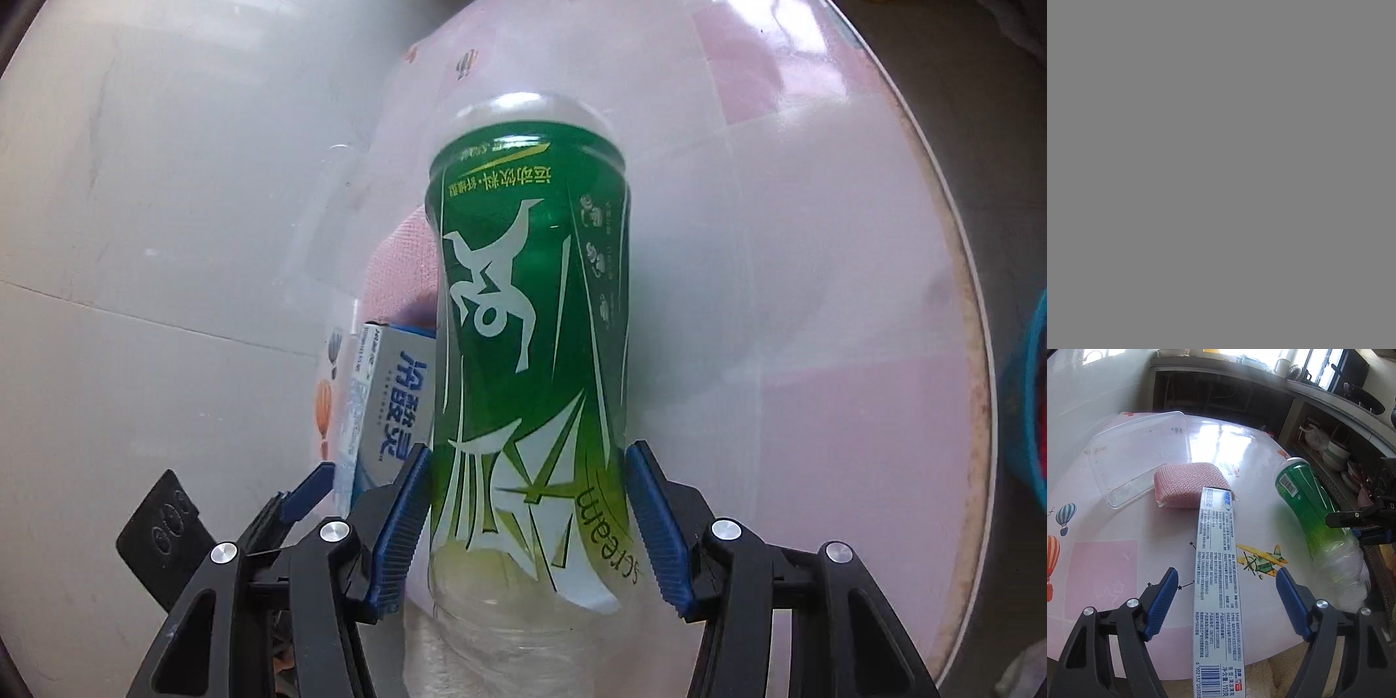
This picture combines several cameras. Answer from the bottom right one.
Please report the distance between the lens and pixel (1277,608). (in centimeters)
It's roughly 14.8 centimeters from the lens.
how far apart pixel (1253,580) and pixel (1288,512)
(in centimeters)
Looks like 13.6 centimeters.
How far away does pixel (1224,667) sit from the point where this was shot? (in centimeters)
7.3 centimeters or so.
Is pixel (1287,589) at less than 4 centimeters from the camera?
No.
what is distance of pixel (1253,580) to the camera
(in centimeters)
Maybe 16.6 centimeters.
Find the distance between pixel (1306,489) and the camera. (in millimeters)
About 195 millimeters from the camera.
